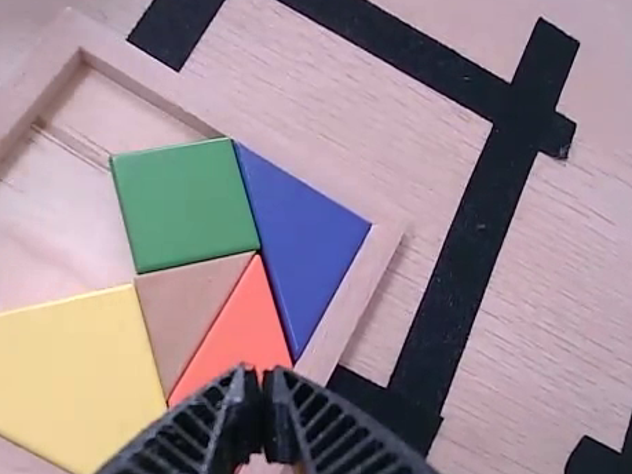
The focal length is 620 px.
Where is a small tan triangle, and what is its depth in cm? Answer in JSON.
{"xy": [186, 312], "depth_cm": 17.1}
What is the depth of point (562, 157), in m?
0.222
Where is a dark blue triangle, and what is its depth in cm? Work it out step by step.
Position in the image: (304, 243)
Opposite edges: (260, 253), (367, 221)
Apparent size = sqrt((367 - 260)^2 + (253 - 221)^2) = 112 px
Real size: about 3.5 cm
Distance from the camera = focal length * real size / apparent size = 620 * 3.5 / 112 = 19.4 cm
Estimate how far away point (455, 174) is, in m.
0.210
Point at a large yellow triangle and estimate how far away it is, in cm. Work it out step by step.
Position in the image: (29, 372)
Opposite edges: (5, 313), (36, 455)
Apparent size = sqrt((36 - 5)^2 + (455 - 313)^2) = 145 px
Real size: about 3.7 cm
Distance from the camera = focal length * real size / apparent size = 620 * 3.7 / 145 = 15.8 cm
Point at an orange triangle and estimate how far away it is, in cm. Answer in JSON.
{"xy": [237, 331], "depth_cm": 17.3}
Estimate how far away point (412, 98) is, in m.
0.214
